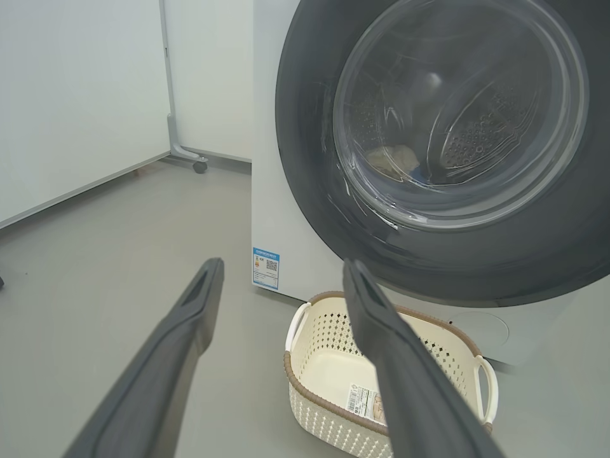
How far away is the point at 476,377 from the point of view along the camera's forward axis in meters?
0.490

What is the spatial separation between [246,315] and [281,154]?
0.399 meters

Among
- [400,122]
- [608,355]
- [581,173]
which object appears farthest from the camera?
[608,355]

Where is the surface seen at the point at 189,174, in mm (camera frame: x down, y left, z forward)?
(-256, 546, 1425)

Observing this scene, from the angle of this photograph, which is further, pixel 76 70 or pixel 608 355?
pixel 76 70

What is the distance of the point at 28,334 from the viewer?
62.8cm

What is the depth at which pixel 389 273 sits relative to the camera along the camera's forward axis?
0.496m

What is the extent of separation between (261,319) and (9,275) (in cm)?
71.2

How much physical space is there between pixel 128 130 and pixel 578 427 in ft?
5.089

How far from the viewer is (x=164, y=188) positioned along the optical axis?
128.7 cm

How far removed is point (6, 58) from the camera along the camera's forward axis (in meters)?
0.726

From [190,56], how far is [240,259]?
913 millimetres

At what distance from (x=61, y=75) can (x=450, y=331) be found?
124.2 centimetres

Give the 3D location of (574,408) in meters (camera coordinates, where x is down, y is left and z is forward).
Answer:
(0.339, -0.510, 0.603)

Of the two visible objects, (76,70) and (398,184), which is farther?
(76,70)

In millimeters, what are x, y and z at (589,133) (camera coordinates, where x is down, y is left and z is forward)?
(-116, -345, 383)

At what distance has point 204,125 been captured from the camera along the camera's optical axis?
138.9 centimetres

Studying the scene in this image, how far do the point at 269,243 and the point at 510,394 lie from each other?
558mm

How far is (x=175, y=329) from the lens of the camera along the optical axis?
0.245 ft

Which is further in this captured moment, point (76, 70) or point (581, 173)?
point (76, 70)

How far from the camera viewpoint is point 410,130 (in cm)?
52.6

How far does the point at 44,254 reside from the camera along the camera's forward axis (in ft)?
2.804

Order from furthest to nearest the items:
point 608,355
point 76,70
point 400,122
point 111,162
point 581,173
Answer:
point 111,162 > point 76,70 > point 608,355 > point 400,122 > point 581,173
